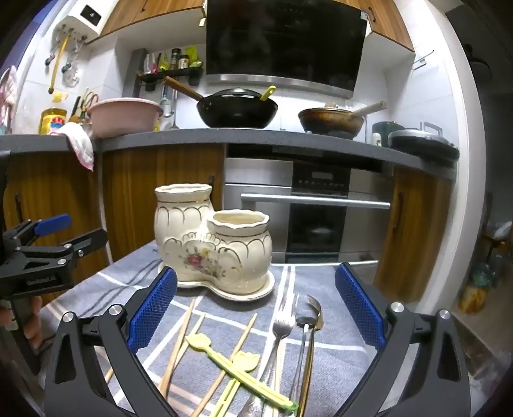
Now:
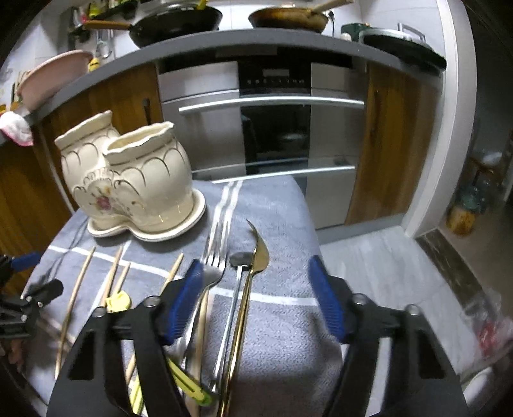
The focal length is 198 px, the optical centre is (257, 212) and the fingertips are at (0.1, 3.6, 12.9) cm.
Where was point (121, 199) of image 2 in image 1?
[221, 263]
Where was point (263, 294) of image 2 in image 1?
[322, 343]
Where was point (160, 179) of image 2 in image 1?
[258, 256]
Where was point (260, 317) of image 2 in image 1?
[321, 357]
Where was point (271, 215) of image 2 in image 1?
[322, 294]
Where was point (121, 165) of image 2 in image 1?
[228, 236]
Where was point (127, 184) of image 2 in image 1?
[233, 253]
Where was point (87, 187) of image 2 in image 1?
[185, 242]
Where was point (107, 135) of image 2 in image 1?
[209, 207]
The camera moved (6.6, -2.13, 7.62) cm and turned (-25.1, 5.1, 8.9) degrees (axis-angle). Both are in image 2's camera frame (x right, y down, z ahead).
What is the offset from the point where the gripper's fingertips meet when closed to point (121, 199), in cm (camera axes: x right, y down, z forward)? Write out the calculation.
In image 1: (221, 263)
Lens distortion: too large to triangulate
Depth by eye ≈ 15.4 cm
Right of the camera ≈ -12.8 cm
Down from the camera ≈ -1.2 cm
Offset = (right, down, depth) − fingertips = (-12.8, -1.2, 15.4) − (0.1, 3.6, 12.9) = (-12.9, -4.8, 2.5) cm
Between the fingers? no
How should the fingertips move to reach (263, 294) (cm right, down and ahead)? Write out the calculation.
In image 1: (322, 343)
Lens distortion: too large to triangulate
Depth by eye ≈ 15.4 cm
Right of the camera ≈ 0.5 cm
Down from the camera ≈ 6.8 cm
Offset = (right, down, depth) − fingertips = (0.5, 6.8, 15.4) − (0.1, 3.6, 12.9) = (0.4, 3.2, 2.5) cm
Between the fingers? no
